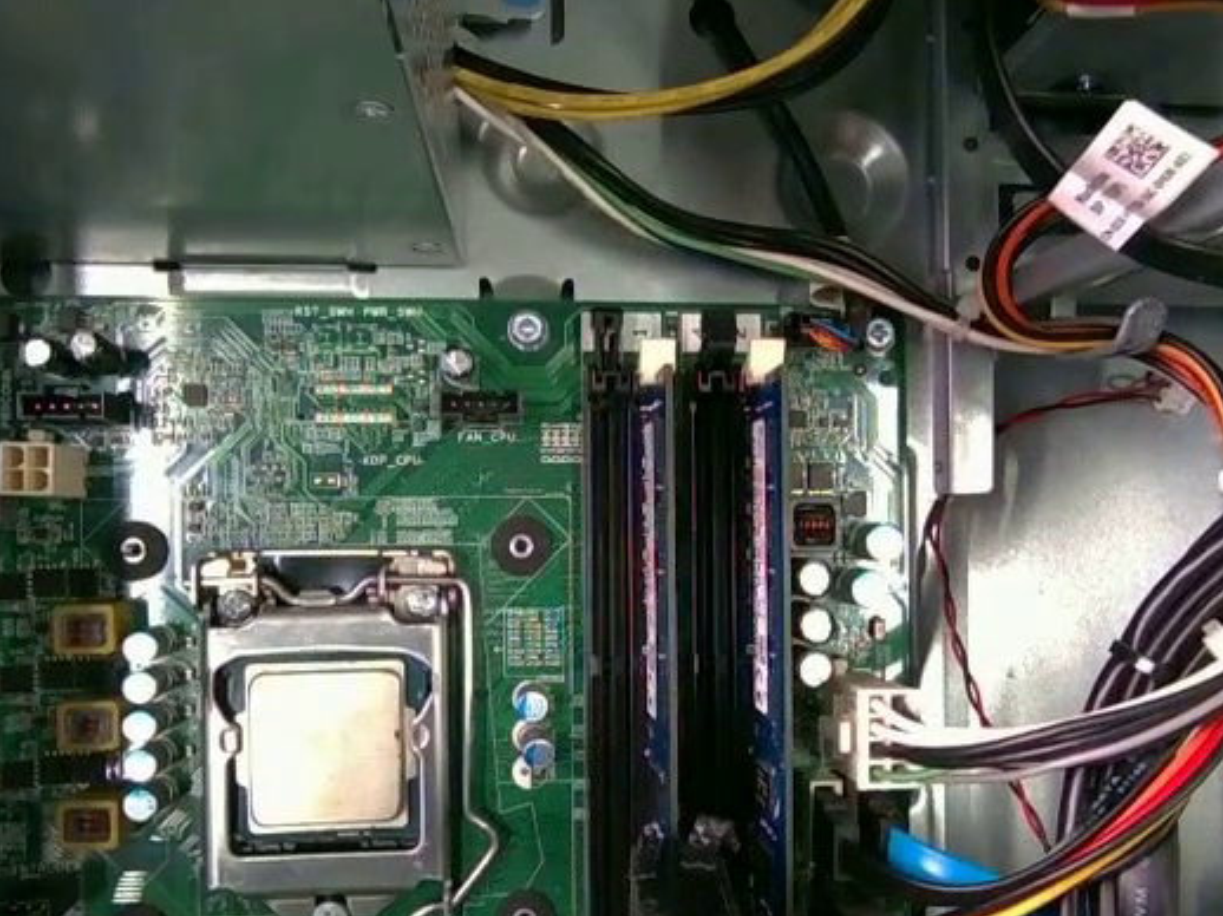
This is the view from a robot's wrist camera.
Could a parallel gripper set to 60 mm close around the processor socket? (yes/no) yes
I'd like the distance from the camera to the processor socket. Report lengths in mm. 179 mm
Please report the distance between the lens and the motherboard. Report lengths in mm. 186 mm
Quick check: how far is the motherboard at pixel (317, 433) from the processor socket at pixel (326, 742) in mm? 60 mm
